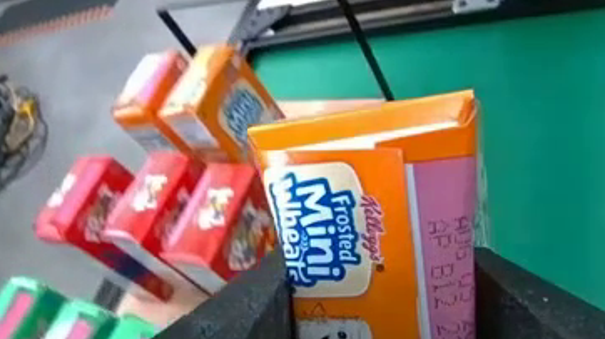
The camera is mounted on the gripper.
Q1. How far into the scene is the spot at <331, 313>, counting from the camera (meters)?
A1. Roughly 0.095 m.

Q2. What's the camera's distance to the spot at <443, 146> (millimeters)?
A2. It's 87 mm away.

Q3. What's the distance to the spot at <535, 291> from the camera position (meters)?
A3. About 0.082 m from the camera.

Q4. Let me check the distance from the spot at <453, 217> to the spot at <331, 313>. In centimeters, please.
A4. Roughly 2.7 cm.

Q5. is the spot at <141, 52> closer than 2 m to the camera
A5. no

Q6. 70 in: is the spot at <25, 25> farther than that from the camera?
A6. yes

